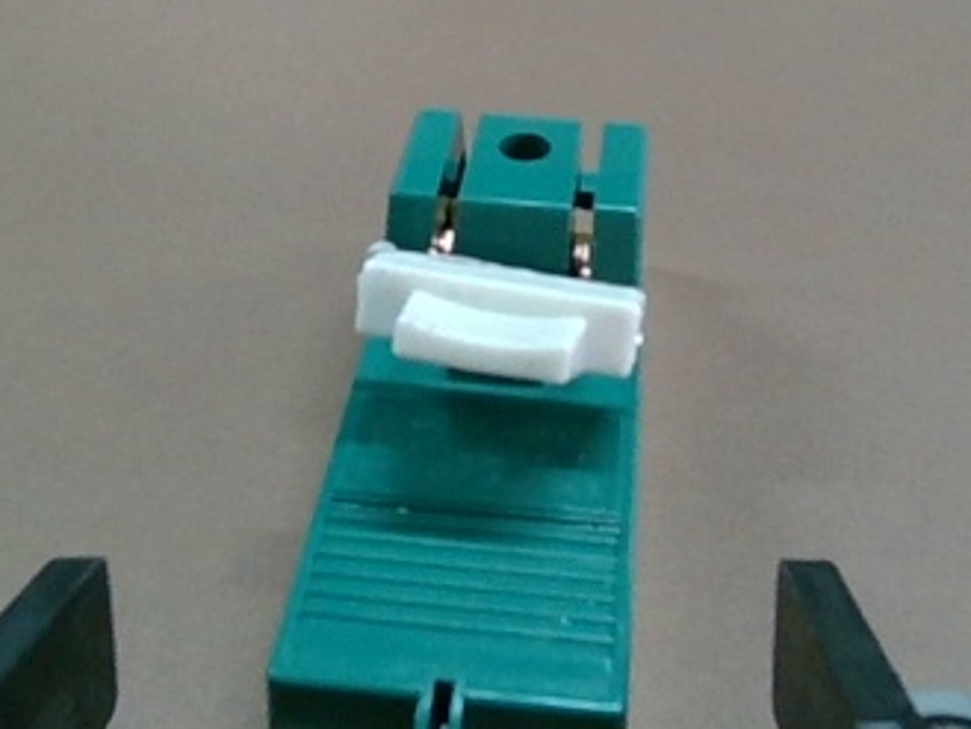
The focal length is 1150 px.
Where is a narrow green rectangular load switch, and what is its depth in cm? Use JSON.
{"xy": [450, 665], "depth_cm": 13.6}
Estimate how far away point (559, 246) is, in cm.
18.2
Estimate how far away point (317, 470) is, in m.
0.198
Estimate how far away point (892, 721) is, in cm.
11.5
